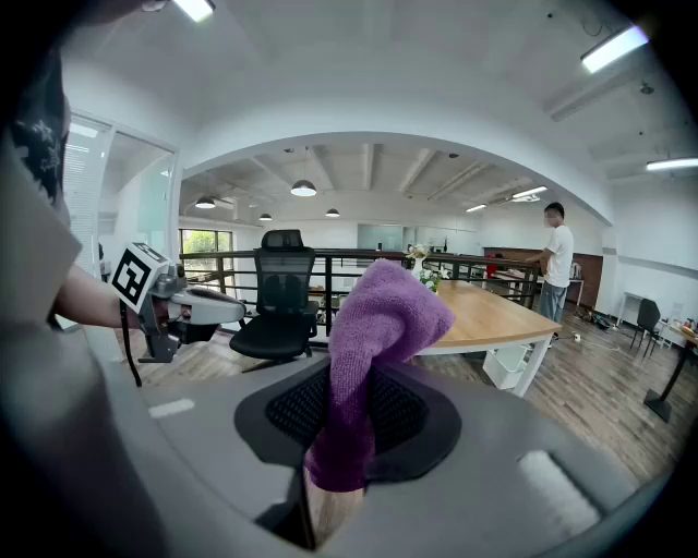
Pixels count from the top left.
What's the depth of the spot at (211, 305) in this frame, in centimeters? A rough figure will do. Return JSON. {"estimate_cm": 16}
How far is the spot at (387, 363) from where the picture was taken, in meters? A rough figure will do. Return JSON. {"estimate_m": 0.09}
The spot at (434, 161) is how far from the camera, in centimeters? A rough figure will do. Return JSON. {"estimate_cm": 362}
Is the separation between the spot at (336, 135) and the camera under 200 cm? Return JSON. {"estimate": true}
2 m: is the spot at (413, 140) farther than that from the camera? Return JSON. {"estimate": false}
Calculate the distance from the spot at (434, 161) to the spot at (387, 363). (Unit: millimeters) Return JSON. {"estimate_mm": 5201}
